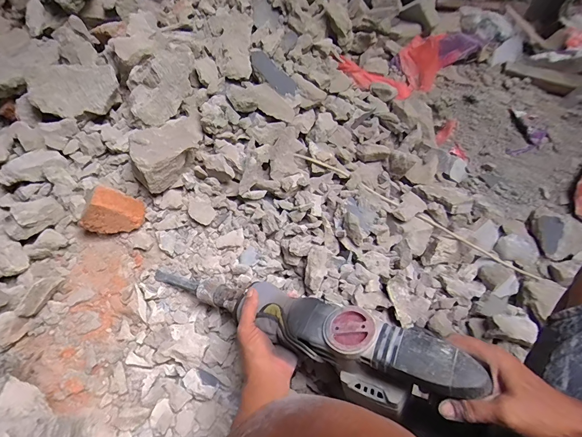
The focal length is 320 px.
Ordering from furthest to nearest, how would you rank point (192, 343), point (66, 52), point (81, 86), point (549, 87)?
1. point (549, 87)
2. point (66, 52)
3. point (81, 86)
4. point (192, 343)

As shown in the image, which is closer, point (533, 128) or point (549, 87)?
point (533, 128)

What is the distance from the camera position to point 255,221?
689 mm

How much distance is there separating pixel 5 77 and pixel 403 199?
0.982m

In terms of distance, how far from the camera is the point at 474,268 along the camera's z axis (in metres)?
0.794

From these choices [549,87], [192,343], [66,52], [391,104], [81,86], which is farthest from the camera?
[549,87]

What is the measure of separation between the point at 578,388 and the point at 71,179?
0.894 m

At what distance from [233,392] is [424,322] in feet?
1.384

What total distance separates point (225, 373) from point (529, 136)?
1.104 meters

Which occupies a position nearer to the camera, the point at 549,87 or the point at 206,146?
the point at 206,146

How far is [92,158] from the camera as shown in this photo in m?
0.723

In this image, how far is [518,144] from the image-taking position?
988 millimetres

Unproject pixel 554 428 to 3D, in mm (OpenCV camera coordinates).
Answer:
(266, 212, 323)

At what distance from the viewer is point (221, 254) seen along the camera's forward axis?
673 mm

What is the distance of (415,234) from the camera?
740mm

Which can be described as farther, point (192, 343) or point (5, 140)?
point (5, 140)

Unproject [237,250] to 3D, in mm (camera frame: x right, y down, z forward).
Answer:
(-111, 66, 667)

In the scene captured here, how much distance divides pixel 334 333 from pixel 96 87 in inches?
28.26

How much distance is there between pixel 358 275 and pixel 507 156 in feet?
2.282

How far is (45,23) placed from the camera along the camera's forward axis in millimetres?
918

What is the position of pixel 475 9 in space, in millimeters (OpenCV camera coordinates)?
(773, -873, 1339)

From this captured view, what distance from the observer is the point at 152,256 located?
2.154ft

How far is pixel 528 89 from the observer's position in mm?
1134
